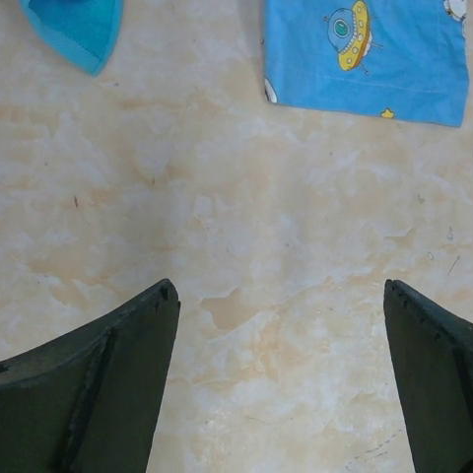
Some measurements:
Query: If the gripper were to line up with the towel located at <364, 56>, would it shift left or right?
Result: right
Query: Estimate how much forward motion is left before the fingertips come level with the towel located at <364, 56>. I need it in inches.
Result: 9.8 inches
